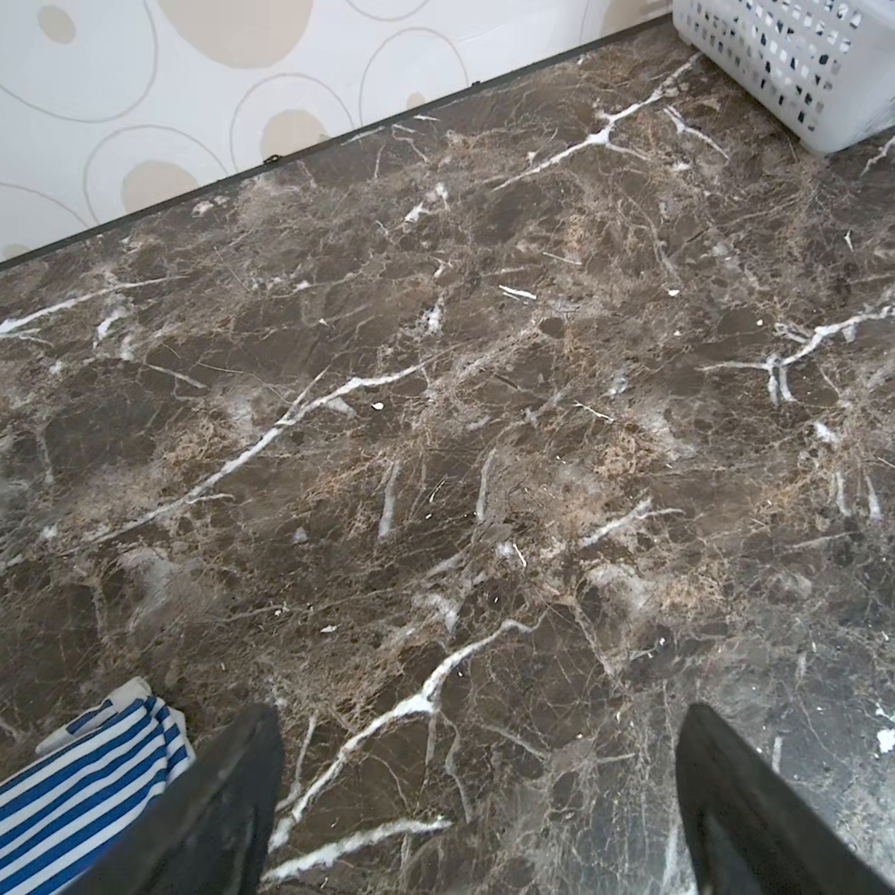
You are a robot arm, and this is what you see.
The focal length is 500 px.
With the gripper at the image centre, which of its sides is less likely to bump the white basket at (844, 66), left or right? left
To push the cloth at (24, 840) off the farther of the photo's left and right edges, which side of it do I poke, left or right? left
